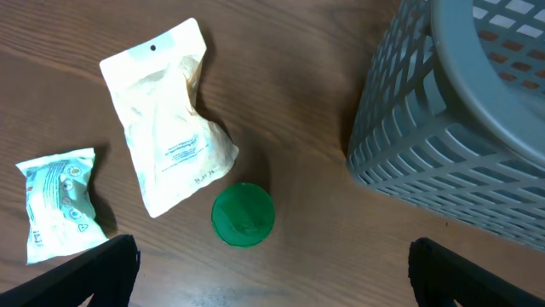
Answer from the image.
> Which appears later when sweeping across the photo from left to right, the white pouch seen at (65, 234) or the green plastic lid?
The green plastic lid
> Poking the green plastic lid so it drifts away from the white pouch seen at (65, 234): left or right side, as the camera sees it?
Left
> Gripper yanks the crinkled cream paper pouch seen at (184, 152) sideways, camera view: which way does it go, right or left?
Right
